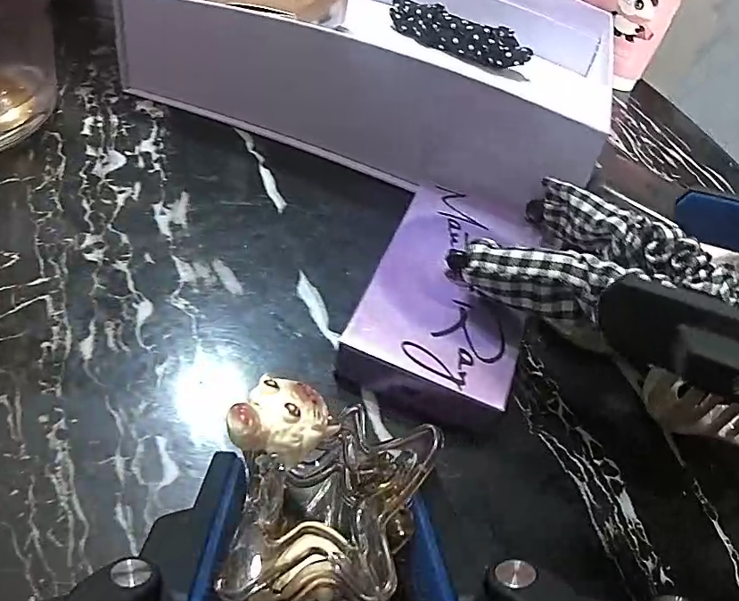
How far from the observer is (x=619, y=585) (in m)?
0.13

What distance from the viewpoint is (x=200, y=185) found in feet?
0.68

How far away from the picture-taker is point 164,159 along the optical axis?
0.706 feet

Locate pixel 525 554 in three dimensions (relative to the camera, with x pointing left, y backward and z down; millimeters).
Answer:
(-44, -134, 68)

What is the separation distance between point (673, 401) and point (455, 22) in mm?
261

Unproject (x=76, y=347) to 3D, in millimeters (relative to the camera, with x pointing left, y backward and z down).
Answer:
(89, -150, 14)

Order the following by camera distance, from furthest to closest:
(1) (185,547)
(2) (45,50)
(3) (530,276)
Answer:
(2) (45,50)
(3) (530,276)
(1) (185,547)

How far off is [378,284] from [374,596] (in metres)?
0.10

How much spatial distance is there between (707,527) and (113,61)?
0.36 metres

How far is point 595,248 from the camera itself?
0.563ft

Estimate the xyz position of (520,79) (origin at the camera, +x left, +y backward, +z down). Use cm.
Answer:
(-9.9, -32.4, -14.2)

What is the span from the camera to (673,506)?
0.15 metres

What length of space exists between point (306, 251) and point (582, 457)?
11.6 cm

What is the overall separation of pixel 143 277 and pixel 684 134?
0.38 meters

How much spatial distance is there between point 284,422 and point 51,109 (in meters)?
0.22

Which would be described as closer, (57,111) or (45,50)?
(45,50)

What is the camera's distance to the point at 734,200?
149 millimetres

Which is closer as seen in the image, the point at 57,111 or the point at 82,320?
the point at 82,320

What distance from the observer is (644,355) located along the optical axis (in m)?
0.11

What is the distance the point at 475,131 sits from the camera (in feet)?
0.64

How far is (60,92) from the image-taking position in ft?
0.80

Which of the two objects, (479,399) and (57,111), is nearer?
(479,399)

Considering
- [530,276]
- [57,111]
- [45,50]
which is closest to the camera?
[530,276]
